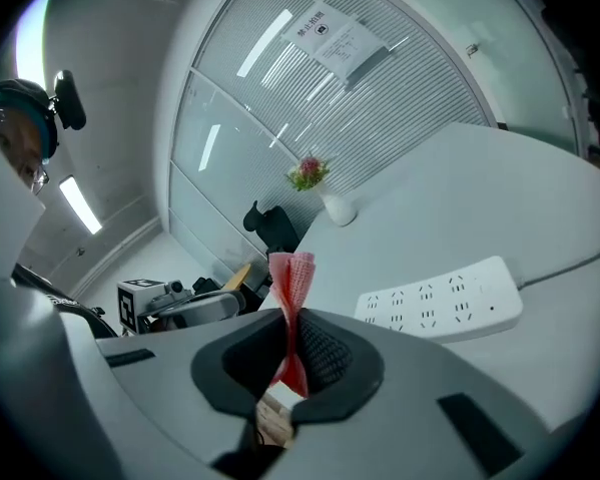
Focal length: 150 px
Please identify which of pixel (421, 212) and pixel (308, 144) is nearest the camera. pixel (421, 212)
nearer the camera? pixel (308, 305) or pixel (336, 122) pixel (308, 305)
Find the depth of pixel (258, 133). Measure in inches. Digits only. 36.5
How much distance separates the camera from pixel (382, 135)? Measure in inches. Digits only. 26.5
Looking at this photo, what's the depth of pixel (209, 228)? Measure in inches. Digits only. 77.7
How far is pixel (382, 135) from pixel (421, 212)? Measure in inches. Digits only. 25.0
